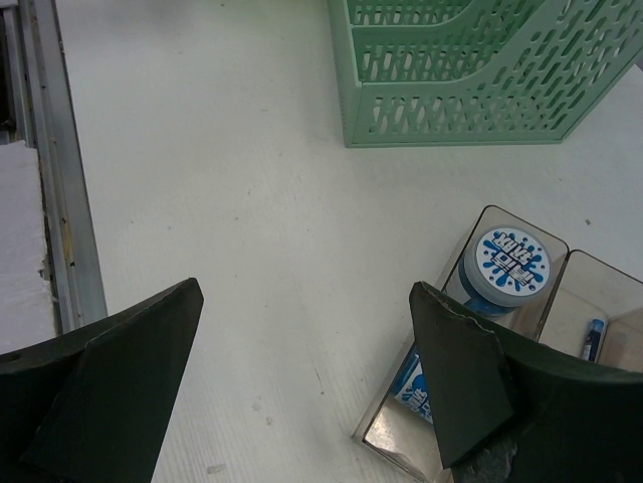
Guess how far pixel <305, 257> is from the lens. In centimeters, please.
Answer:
Estimated at 38.0 cm.
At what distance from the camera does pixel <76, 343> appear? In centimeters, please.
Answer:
The depth is 8.6 cm.
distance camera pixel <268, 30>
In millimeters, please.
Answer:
Its depth is about 515 mm.
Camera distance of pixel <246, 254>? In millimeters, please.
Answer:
That's 378 mm.
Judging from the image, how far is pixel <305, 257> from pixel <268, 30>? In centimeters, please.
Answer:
Approximately 32.9 cm.
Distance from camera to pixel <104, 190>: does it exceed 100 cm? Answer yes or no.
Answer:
no
